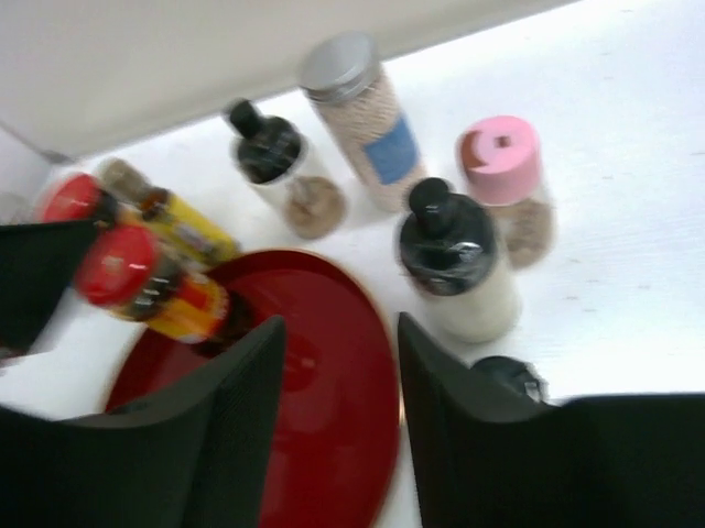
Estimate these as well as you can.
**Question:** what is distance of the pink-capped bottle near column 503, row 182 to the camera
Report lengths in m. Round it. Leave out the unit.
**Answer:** 0.26

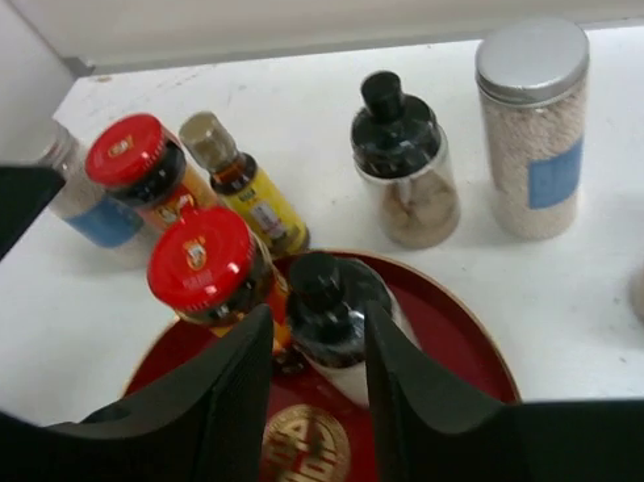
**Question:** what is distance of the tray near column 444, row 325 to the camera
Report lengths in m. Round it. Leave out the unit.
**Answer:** 0.36

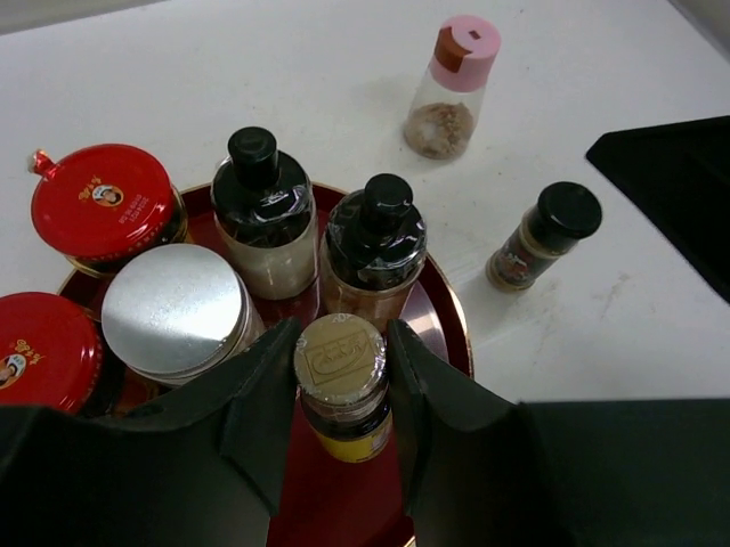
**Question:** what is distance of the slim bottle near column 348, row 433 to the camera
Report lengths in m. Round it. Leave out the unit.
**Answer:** 0.14

